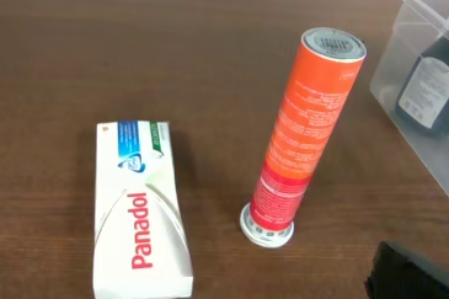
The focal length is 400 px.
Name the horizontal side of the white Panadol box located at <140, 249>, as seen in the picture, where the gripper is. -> Right.
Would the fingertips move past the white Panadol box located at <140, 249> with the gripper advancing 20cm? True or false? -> True.
